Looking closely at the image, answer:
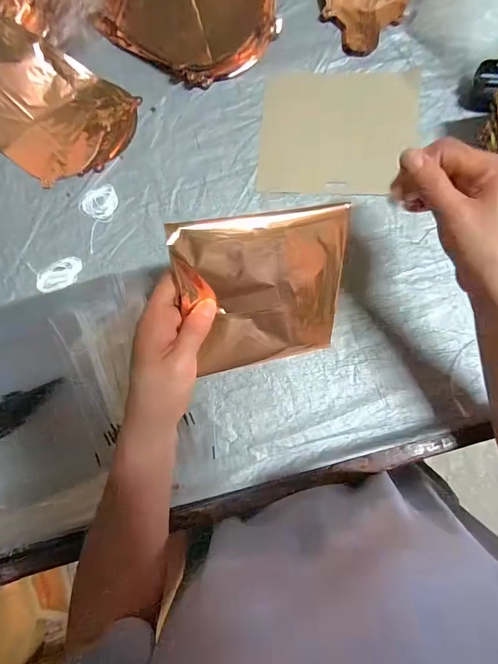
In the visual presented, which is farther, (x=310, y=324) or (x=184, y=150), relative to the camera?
(x=184, y=150)

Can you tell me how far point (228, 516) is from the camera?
1.280ft

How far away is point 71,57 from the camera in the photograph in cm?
48.4

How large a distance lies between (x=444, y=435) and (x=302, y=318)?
205 mm

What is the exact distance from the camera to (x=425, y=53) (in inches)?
18.37

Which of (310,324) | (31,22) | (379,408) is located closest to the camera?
(310,324)

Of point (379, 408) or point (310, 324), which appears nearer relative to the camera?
point (310, 324)

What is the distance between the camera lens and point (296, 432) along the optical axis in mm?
413

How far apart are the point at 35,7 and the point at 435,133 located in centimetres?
53.0

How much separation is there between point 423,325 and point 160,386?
300 millimetres

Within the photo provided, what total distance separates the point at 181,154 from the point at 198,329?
0.296 m

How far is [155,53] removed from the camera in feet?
1.553

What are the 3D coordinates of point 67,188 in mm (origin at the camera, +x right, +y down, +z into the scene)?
(-237, -187, 479)

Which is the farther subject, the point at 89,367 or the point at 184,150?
the point at 184,150

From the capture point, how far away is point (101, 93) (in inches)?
19.45

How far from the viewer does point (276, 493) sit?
1.298 feet

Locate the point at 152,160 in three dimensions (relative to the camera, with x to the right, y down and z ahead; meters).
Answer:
(-0.126, -0.223, 0.477)

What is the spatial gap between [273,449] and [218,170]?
350 millimetres

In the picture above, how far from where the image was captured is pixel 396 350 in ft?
1.374

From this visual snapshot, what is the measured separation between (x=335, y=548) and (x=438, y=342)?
0.833ft

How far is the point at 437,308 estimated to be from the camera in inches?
16.42

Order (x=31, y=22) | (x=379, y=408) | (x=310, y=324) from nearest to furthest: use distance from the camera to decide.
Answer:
1. (x=310, y=324)
2. (x=379, y=408)
3. (x=31, y=22)

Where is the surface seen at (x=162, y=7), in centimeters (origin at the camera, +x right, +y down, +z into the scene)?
(-11.1, -41.9, 47.3)
